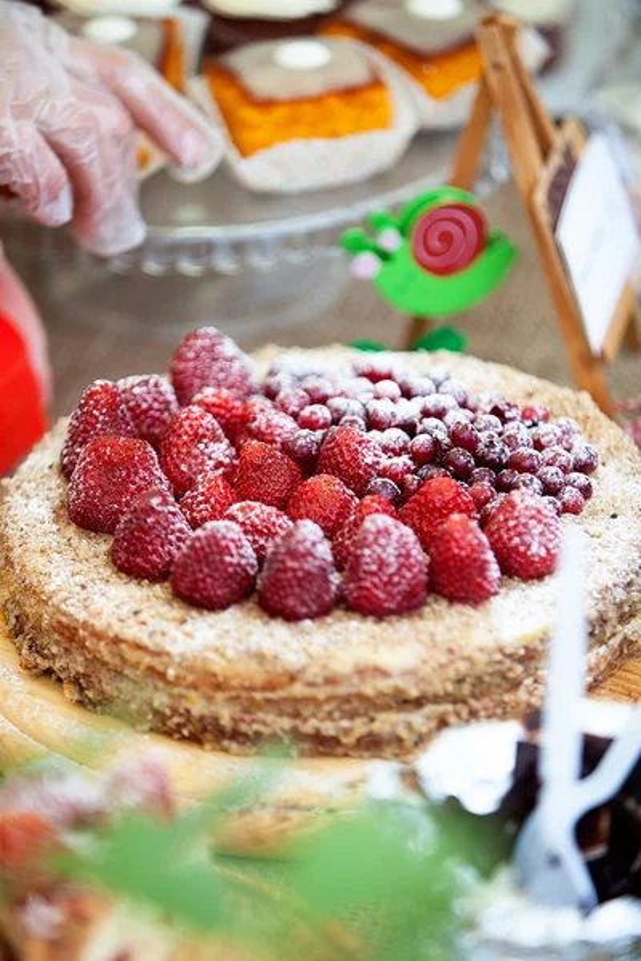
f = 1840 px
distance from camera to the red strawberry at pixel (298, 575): 520 millimeters
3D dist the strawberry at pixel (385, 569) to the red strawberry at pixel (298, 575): 25 millimeters
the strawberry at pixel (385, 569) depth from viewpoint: 523 millimeters
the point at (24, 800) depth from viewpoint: 437 millimeters
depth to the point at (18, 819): 432 millimeters
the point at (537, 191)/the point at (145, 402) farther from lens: the point at (537, 191)
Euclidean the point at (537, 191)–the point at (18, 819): 376 millimeters
